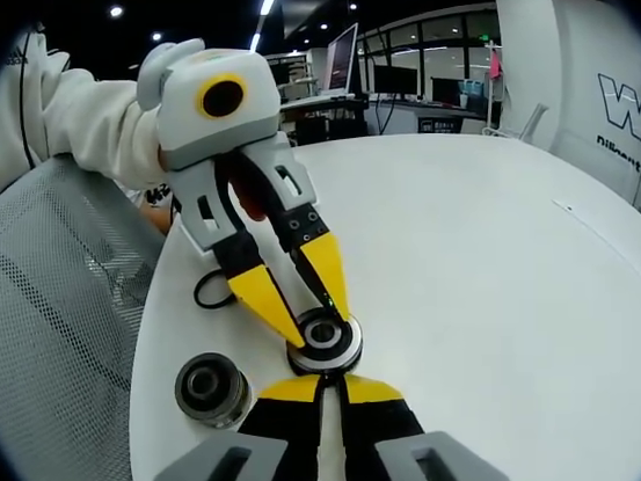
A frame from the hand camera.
Of the surface at (493, 99) and the surface at (501, 153), which lies nearer to the camera? The surface at (501, 153).
If you stretched a string from the surface at (146, 228) straight to the surface at (493, 99), how long would it be? Round it. About 2.72 m.
How far into the scene is the surface at (352, 310), counting from the camera? Round it. About 0.16 m.
what is distance of the surface at (146, 228) to the camera
Round it. About 0.26 m.
What's the distance from my viewpoint to the surface at (320, 52)? Round it. About 4.37 m.
what is distance of the surface at (167, 239) to the camera
Round it. About 0.27 m.
How far away does the surface at (347, 323) sit from the point where this was shot? Round it. About 0.12 m.
Could you work out the distance between the surface at (501, 153) and the surface at (352, 310)? Round it. About 0.63 m.
